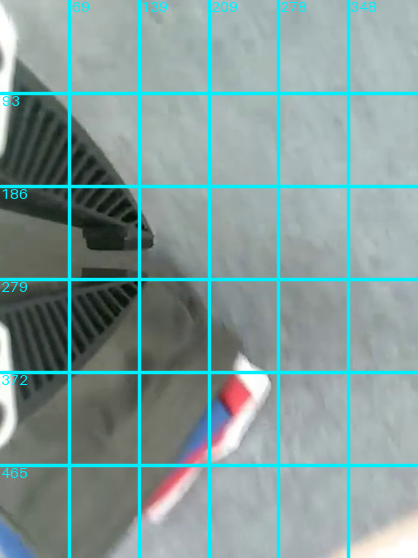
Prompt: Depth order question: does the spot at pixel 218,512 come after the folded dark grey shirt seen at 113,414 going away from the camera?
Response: yes

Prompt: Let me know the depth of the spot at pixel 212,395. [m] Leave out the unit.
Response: 0.243

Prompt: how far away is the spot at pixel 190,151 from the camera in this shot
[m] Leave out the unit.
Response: 0.277

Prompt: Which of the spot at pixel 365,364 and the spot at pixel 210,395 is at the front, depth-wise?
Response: spot at pixel 210,395

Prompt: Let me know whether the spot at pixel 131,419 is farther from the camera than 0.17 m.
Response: yes

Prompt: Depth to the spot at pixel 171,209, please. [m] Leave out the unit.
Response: 0.280

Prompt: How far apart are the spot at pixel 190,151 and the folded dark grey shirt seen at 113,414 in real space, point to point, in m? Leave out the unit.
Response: 0.165

